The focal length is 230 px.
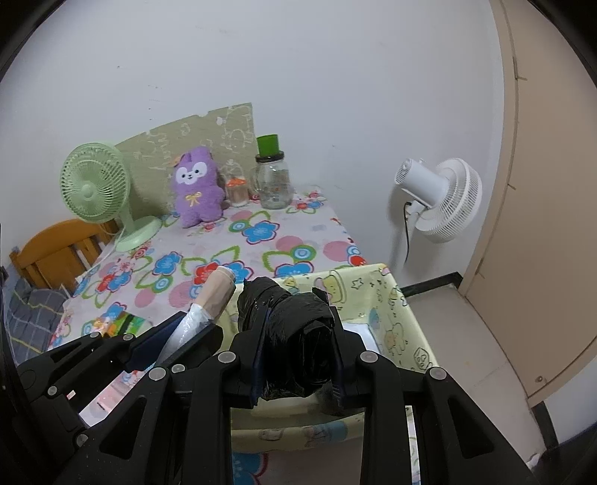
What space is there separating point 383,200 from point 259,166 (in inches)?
19.06

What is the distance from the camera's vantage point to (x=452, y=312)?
1077 millimetres

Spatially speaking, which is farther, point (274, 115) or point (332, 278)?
point (274, 115)

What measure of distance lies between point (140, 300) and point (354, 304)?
1.262ft

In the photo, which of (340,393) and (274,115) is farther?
(274,115)

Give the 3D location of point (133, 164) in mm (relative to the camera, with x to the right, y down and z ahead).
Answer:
(-522, -292, 554)

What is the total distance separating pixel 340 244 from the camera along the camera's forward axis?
1.457ft

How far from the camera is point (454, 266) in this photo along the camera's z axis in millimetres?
1094

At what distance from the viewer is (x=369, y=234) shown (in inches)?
34.33

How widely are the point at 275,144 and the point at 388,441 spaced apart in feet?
1.84

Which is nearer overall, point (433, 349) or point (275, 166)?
point (275, 166)

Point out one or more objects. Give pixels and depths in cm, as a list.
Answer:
- pale yellow cartoon-print fabric bin [392,299]: 21.2 cm
- black bag roll [295,325]: 9.3 cm

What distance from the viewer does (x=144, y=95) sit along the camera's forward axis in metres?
0.44

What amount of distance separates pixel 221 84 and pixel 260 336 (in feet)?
2.20

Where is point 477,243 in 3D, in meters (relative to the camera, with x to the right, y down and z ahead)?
(0.973, -0.069, 0.953)

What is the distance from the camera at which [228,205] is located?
0.64 m

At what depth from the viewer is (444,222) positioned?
0.55m

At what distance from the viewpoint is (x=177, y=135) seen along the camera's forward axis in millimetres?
546
